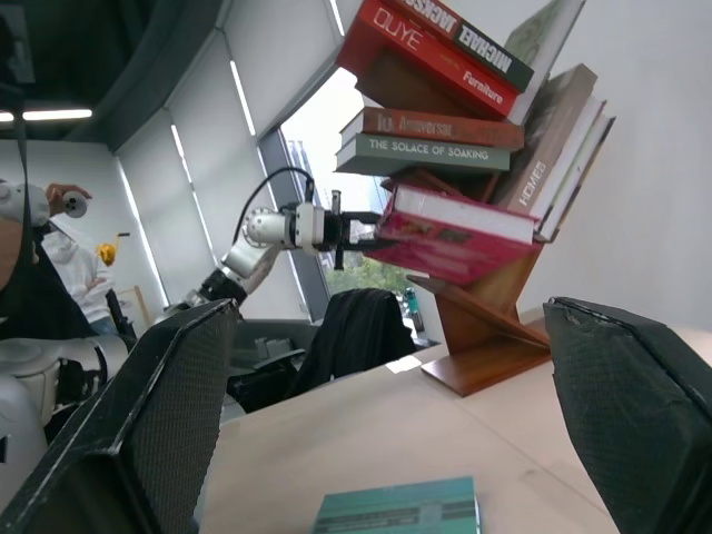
Input: Locate the pink book and estimate the distance from the camera (centimetres).
Output: x=452, y=239, 55 cm
Input: How far off is the point at x=544, y=150 from whoever took this picture? I need it in centimetres. Roughly is fine. Digits only.
Output: 64
Input: Please tell me the depth of the point at x=336, y=219 as seen from the camera. I need it in centimetres. Roughly is fine. Digits only.
Output: 60
